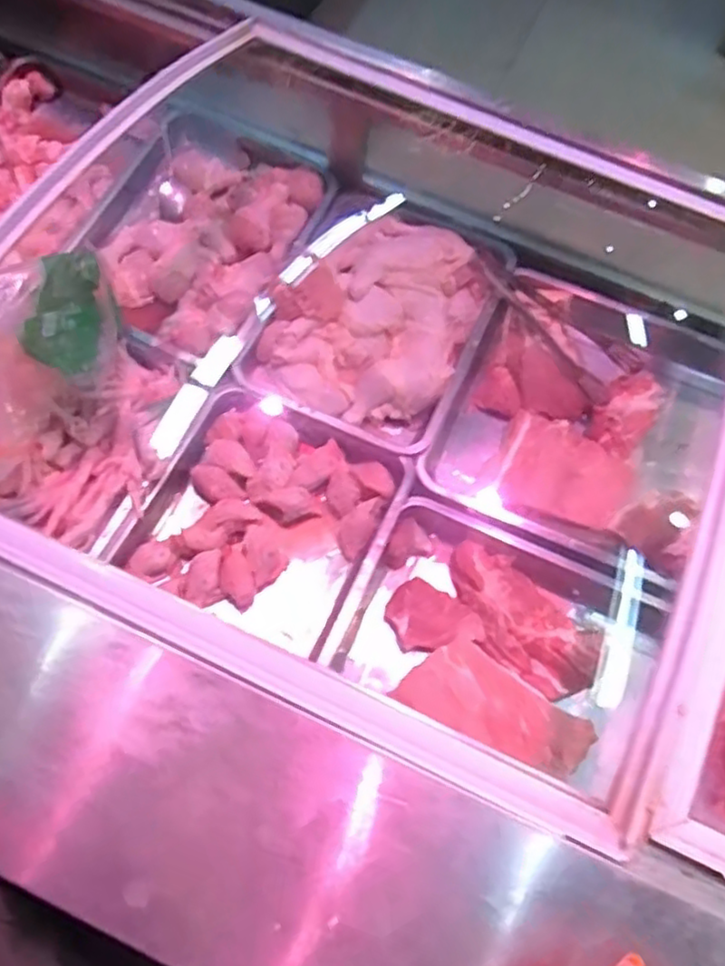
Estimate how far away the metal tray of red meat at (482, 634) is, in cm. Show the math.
Opposite edges: (374, 576), (642, 702)
Actual size ≈ 36.2 cm
Size in the image = √((642 − 374)² + (702 − 576)²) = 296 px
Focal length ≈ 680 px
Depth = focal length × actual size / size in the image = 680 × 36.2 / 296 = 83.2 cm
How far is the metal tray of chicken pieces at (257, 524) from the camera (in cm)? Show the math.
Opposite edges: (317, 421), (213, 615)
Actual size ≈ 28.2 cm
Size in the image = √((317 − 213)² + (615 − 421)²) = 220 px
Depth = focal length × actual size / size in the image = 680 × 28.2 / 220 = 87.2 cm
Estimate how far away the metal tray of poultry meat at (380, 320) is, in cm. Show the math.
Opposite edges: (445, 224), (349, 433)
Actual size ≈ 33.3 cm
Size in the image = √((445 − 349)² + (433 − 224)²) = 230 px
Depth = focal length × actual size / size in the image = 680 × 33.3 / 230 = 98.5 cm
